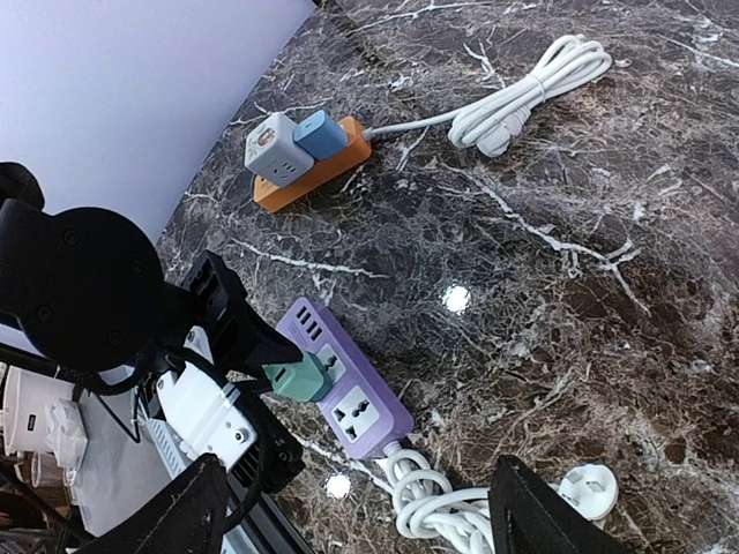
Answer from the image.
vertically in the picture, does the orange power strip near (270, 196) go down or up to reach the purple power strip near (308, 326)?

Down

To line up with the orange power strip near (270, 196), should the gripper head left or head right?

Left

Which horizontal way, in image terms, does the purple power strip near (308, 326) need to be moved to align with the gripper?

Right

